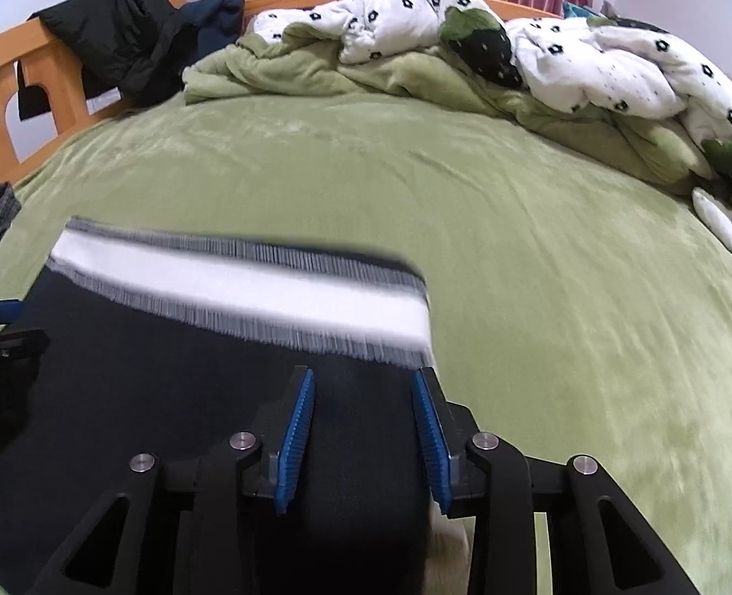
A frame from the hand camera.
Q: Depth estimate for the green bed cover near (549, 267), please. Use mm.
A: It's about 255mm away.
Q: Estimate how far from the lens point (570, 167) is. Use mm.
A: Its depth is about 402mm.
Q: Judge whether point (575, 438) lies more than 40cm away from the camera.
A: no
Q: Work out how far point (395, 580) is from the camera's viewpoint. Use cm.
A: Close to 8cm.
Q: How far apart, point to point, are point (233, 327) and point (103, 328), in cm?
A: My estimate is 9cm.
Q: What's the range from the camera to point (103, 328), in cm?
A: Estimated at 15cm.
